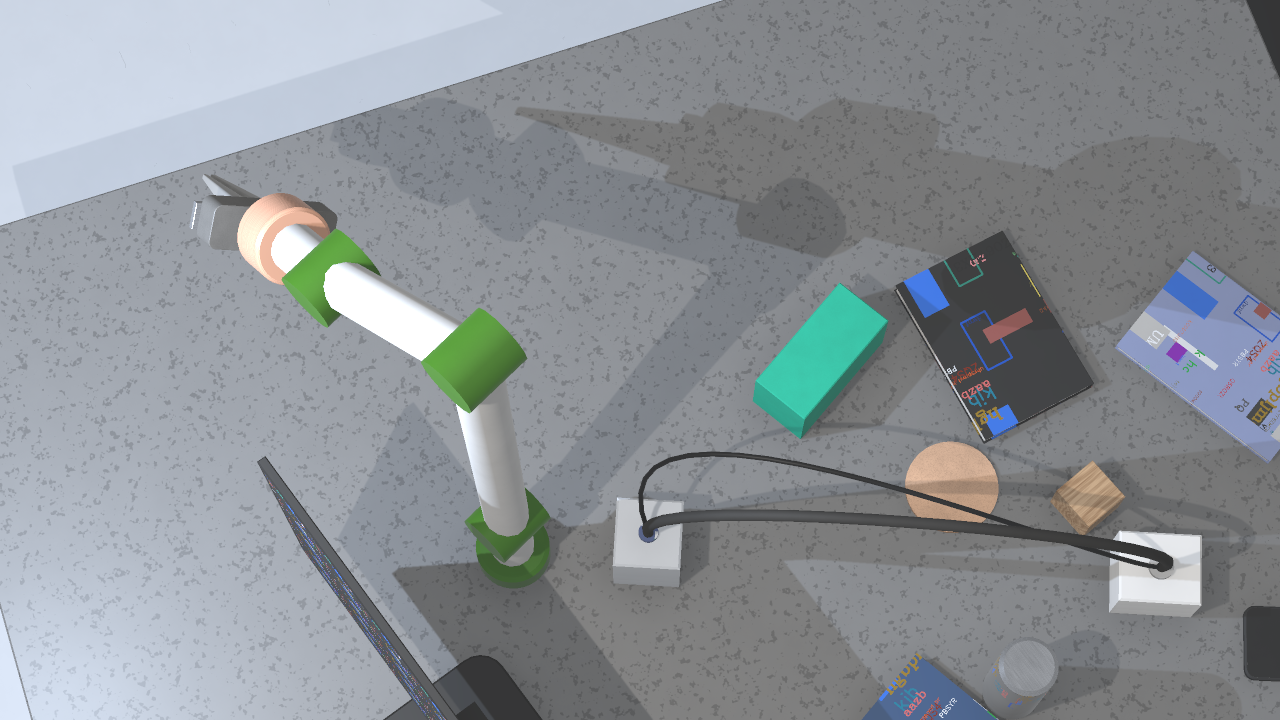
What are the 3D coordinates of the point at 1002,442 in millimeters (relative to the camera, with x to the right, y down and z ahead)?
(343, 78, 2733)

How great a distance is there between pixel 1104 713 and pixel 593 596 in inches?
19.05

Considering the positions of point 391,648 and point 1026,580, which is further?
point 1026,580

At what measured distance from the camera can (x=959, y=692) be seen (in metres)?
2.649

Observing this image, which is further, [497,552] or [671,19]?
[671,19]

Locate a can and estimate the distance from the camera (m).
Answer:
(1020, 678), 2.535 m

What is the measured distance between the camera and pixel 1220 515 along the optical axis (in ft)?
8.901

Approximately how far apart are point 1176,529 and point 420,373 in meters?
0.729

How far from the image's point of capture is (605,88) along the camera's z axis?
283.3cm

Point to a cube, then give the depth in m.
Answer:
[1087,498], 2.671 m

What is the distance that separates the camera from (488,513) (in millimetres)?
2478

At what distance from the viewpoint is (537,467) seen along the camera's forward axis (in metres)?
2.726

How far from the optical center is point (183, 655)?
267.6 cm

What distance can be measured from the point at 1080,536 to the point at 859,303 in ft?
1.224

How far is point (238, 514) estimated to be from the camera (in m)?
2.714

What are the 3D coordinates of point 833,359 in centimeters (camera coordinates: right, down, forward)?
(17.9, 0.0, 267.9)

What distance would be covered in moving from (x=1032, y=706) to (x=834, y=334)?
0.387 m

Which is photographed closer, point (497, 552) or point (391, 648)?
point (391, 648)

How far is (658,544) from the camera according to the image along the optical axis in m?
2.623
